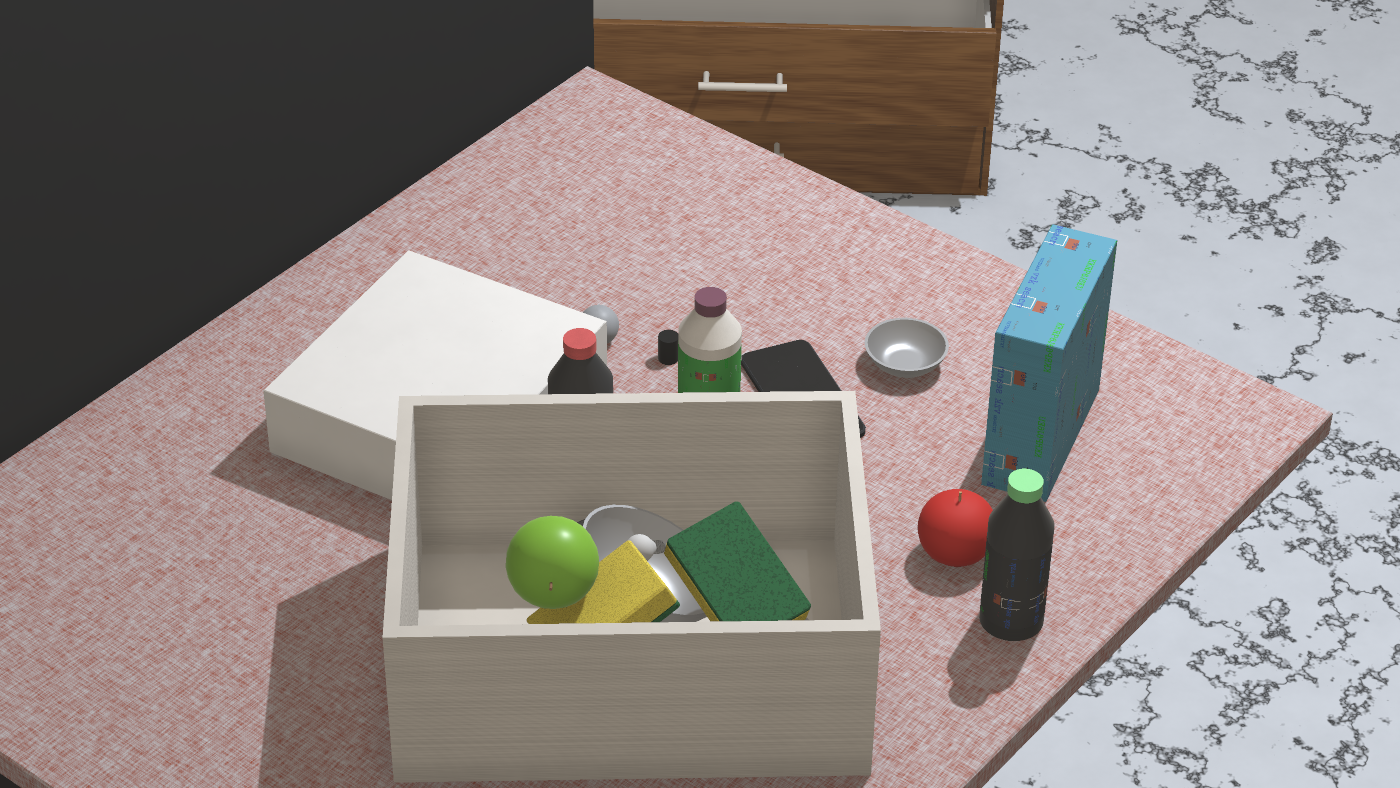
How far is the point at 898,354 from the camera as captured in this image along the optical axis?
3.019 m

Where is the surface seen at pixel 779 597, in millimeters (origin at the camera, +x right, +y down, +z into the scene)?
(67, 172, 2617)

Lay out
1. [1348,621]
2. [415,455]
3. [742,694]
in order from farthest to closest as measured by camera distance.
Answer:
1. [1348,621]
2. [415,455]
3. [742,694]

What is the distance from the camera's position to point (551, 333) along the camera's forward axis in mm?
2922

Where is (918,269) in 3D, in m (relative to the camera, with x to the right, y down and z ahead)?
(0.221, -0.126, 3.130)

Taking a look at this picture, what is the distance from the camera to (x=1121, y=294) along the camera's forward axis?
166.34 inches

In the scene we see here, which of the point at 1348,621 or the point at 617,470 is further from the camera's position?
the point at 1348,621

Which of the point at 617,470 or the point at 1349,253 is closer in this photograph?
the point at 617,470

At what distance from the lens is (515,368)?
288.2 centimetres

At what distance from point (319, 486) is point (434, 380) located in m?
0.145

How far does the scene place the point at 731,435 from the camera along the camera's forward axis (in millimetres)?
2730

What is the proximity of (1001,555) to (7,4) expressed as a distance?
975mm

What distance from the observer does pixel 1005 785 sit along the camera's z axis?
352.9 cm

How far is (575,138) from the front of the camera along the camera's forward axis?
3298 mm

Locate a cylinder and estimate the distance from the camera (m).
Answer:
(668, 347), 2.995 m

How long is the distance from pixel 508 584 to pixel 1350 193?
6.653 ft

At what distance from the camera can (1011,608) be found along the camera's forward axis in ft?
8.849

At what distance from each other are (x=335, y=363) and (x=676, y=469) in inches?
14.10
